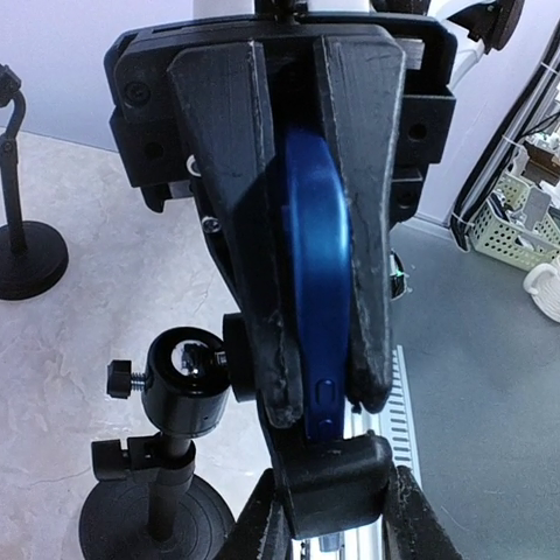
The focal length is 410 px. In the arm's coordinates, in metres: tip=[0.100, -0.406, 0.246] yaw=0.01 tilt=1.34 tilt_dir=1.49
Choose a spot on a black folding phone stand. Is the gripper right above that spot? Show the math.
Black folding phone stand: at (21, 257)
Where the gripper would land: (335, 484)
Error right in the picture ≈ -0.273 m
Error up in the picture ≈ 0.249 m
Picture right, in the arm's axes = (cos(yaw), sin(yaw)) = (cos(0.01), sin(0.01)) = (1.000, 0.010)
Picture up, in the arm's axes = (-sin(yaw), cos(yaw)) = (-0.010, 1.000)
Move = error right × picture right + error up × picture up = -0.273 × (1.000, 0.010) + 0.249 × (-0.010, 1.000) = (-0.275, 0.246) m
Target = tip + move = (0.100, -0.406) + (-0.275, 0.246) = (-0.175, -0.160) m
Length of the move = √((-0.275)² + 0.246²) = 0.369 m
Lined up (within 0.02 m)? 0.369 ≥ 0.02, so no
